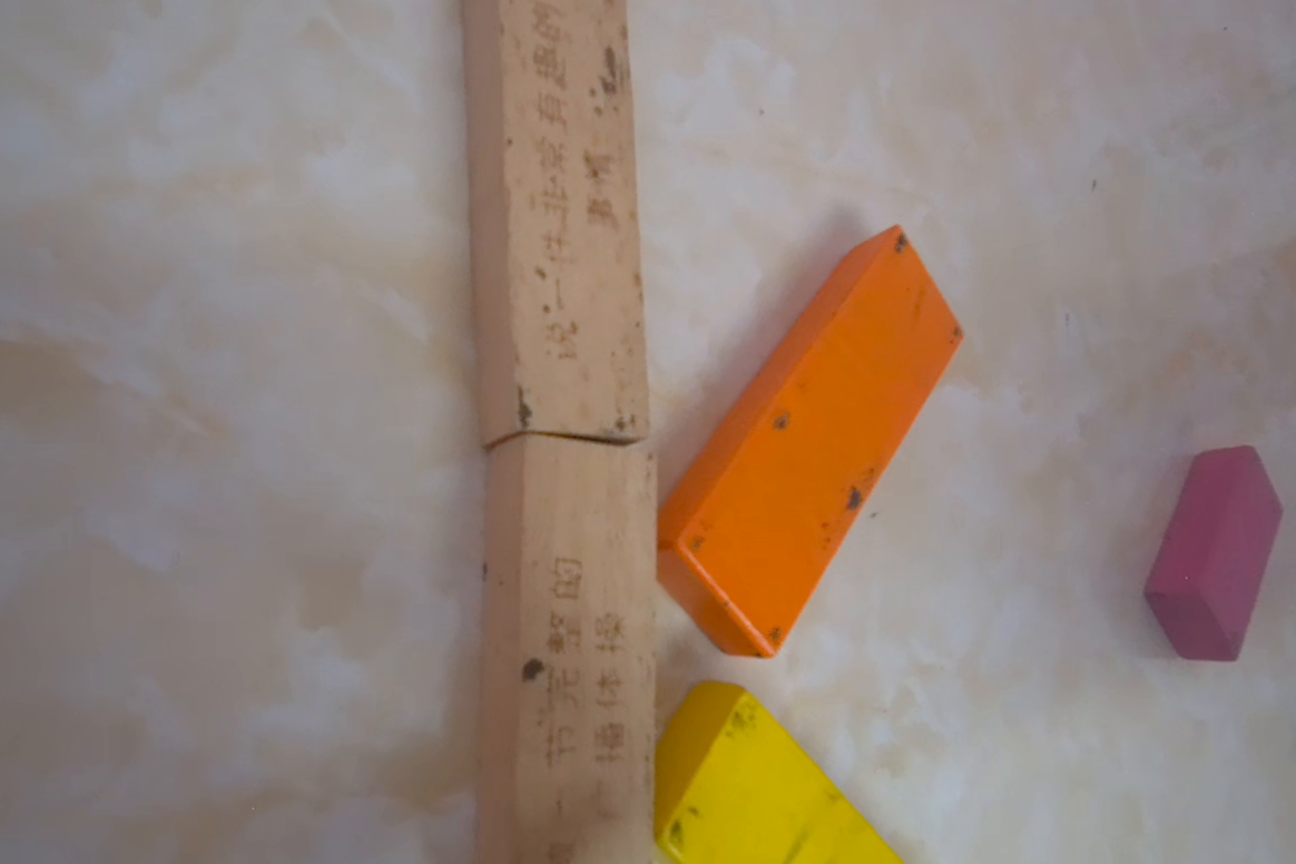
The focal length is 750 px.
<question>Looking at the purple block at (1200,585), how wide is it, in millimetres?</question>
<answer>Close to 32 mm.</answer>
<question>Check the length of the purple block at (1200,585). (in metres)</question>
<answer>I make the purple block at (1200,585) about 0.066 m.</answer>
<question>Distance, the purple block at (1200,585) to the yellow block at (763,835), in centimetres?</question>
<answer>About 16.9 cm apart.</answer>
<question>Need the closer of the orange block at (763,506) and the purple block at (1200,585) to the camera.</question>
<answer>The orange block is closer.</answer>
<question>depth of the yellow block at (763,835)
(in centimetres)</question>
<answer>Its depth is about 12.8 cm.</answer>
